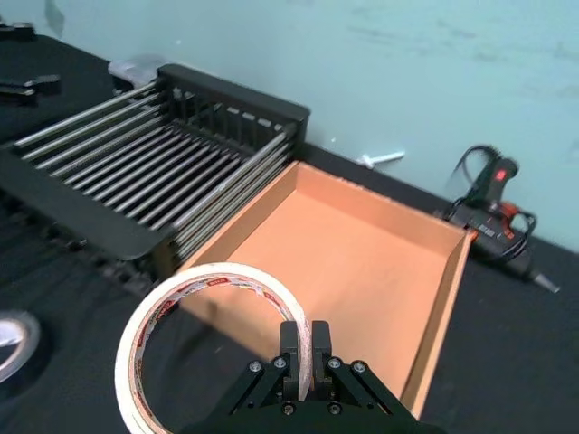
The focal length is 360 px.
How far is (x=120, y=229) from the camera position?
24.8 centimetres

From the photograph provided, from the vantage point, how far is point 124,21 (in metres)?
0.607

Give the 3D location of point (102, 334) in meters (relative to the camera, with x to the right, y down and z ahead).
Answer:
(-0.151, 0.089, 0.282)

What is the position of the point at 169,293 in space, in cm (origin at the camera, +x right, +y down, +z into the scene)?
(-6.4, 3.7, 18.6)

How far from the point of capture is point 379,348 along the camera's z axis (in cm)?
29.2

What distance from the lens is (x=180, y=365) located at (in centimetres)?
26.9

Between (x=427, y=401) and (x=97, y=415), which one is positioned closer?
(x=97, y=415)

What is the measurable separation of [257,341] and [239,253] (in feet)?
0.351

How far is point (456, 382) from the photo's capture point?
0.909 ft

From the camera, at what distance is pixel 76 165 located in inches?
15.43

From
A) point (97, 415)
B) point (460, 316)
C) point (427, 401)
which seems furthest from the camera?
point (460, 316)

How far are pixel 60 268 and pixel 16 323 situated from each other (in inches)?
2.96

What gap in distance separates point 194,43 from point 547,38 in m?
0.461

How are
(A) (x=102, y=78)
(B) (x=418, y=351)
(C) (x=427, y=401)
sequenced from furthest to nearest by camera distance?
(A) (x=102, y=78) > (B) (x=418, y=351) > (C) (x=427, y=401)

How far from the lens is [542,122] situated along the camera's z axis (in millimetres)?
354

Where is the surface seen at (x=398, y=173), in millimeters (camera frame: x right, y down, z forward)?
(143, -66, 476)

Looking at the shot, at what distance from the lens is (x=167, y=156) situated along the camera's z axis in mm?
446

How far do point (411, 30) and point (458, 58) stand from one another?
57 mm

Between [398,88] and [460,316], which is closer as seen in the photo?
[460,316]

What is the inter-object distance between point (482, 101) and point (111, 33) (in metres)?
0.632

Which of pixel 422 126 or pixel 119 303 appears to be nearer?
pixel 119 303

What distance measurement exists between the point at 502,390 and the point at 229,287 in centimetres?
23.7

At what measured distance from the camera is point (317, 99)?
0.483 meters
